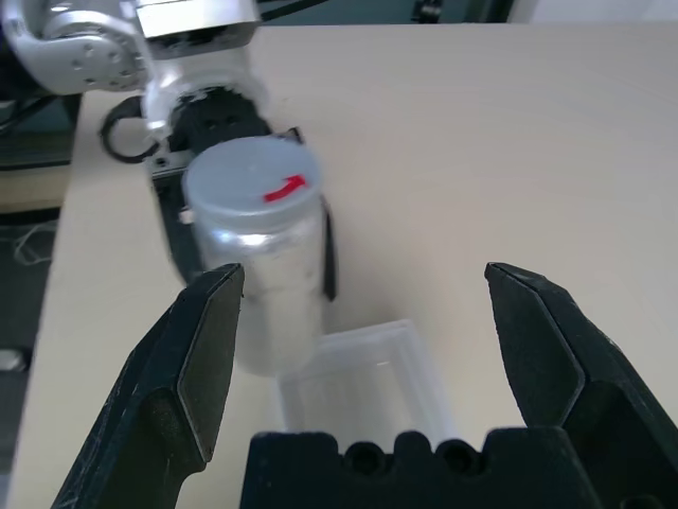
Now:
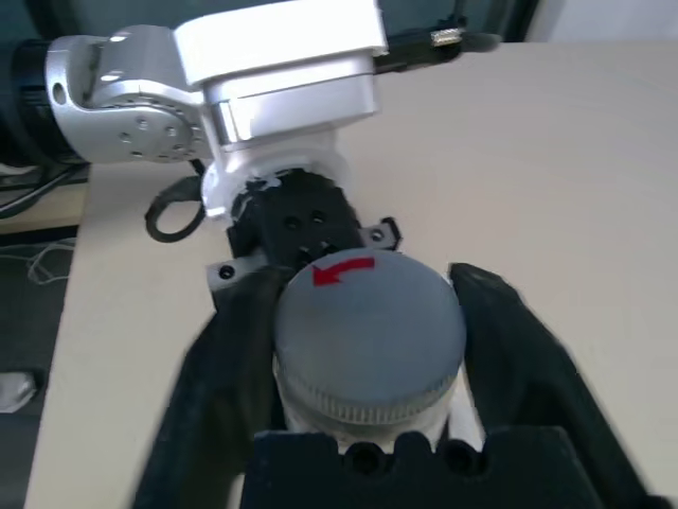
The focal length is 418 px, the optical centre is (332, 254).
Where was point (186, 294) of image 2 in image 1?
[153, 236]
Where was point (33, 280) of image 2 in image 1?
[19, 261]
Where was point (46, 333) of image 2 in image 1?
[33, 312]
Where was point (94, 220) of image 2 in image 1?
[69, 174]
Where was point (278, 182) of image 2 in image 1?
[204, 96]
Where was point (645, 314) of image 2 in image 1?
[571, 251]
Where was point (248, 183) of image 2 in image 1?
[182, 98]
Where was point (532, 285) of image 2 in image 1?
[471, 228]
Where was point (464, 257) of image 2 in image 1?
[411, 204]
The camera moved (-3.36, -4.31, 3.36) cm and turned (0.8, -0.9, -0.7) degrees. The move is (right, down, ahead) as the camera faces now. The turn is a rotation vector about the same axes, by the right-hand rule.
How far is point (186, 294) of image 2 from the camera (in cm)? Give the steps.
In image 1: (153, 236)
Lens distortion: small
With the camera's turn undone = (153, 236) rotated by (-0.8, 0.9, 0.7) degrees = (161, 240)
Parallax in y = 240 - 294 = -54 px
Pixels from centre = 240 - 254 = -14 px
Depth = (focal length * move down - pixels from centre * move ahead) / parallax = (418 * (-4.31) - (-14) * 3.36) / (-54) = (-1801.58 - (-47.04)) / (-54) = -1754.54 / (-54) = 32.5 cm
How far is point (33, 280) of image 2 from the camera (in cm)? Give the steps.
In image 1: (19, 261)
Lens distortion: small
With the camera's turn undone = (19, 261) rotated by (-0.8, 0.9, 0.7) degrees = (29, 263)
Parallax in y = 263 - 280 = -17 px
Pixels from centre = 263 - 254 = 9 px
Depth = (focal length * move down - pixels from centre * move ahead) / parallax = (418 * (-4.31) - 9 * 3.36) / (-17) = (-1801.58 - 30.24) / (-17) = -1831.82 / (-17) = 107.8 cm
